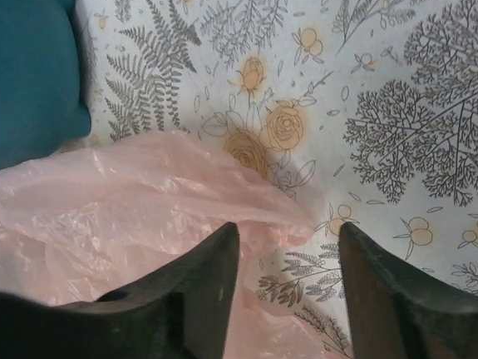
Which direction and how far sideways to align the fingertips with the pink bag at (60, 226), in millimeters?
Should be 160 mm to the left.
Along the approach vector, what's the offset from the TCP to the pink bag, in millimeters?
About 55 mm, forward only.
